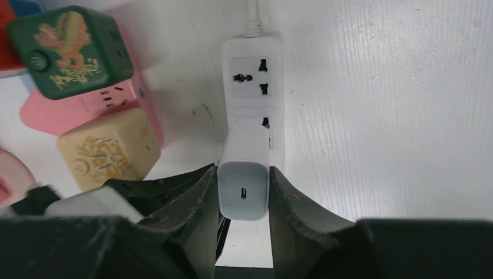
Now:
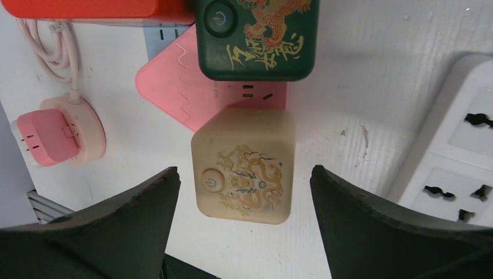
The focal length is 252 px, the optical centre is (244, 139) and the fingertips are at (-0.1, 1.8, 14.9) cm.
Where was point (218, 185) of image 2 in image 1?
[84, 168]
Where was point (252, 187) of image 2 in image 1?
[108, 163]
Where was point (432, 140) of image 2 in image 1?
[225, 98]
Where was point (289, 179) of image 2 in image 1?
[133, 150]
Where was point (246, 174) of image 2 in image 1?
[100, 155]
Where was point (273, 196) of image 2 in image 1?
[123, 164]
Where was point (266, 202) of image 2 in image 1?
[121, 170]
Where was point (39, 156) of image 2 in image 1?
out of view
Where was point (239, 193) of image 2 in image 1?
[101, 170]
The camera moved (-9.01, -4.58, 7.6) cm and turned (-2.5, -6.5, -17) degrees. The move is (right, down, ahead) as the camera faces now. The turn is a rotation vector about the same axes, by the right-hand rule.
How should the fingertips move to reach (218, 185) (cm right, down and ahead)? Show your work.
Same point in image 1: (84, 168)
Lens distortion: small
Corrected for the turn = (84, 168) rotated by (2.5, 6.5, 17) degrees = (121, 115)
Shift in x = 121 - 218 = -97 px
Pixels from centre = 121 - 244 = -123 px
Depth = (focal length × move right - pixels from centre × move ahead) / shift = (252 × (-9.01) - (-123) × 7.6) / (-97) = (-2270.52 - (-934.8)) / (-97) = -1335.72 / (-97) = 13.8 cm
Right of the camera = (x - centre x) × depth / focal length = (218 - 244) × 13.8 / 252 = -1.4 cm
Down from the camera = (y - centre y) × depth / focal length = (185 - 139) × 13.8 / 252 = 2.5 cm
From the fingertips = (right, down, depth) - fingertips = (-1.4, 2.5, 13.8) - (-0.1, 1.8, 14.9) = (-1.3, 0.7, -1.1) cm
If I closed now, would that point be between the fingertips? yes
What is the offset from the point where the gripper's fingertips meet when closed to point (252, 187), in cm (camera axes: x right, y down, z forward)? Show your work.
Same point in image 1: (108, 163)
Lens distortion: small
Corrected for the turn = (108, 163) rotated by (2.5, 6.5, 17) degrees = (143, 117)
Shift in x = 143 - 252 = -109 px
Pixels from centre = 143 - 244 = -101 px
Depth = (focal length × move right - pixels from centre × move ahead) / shift = (252 × (-9.01) - (-101) × 7.6) / (-109) = (-2270.52 - (-767.6)) / (-109) = -1502.92 / (-109) = 13.8 cm
Right of the camera = (x - centre x) × depth / focal length = (252 - 244) × 13.8 / 252 = 0.4 cm
Down from the camera = (y - centre y) × depth / focal length = (187 - 139) × 13.8 / 252 = 2.6 cm
From the fingertips = (right, down, depth) - fingertips = (0.4, 2.6, 13.8) - (-0.1, 1.8, 14.9) = (0.5, 0.8, -1.1) cm
If I closed now, would that point be between the fingertips? yes
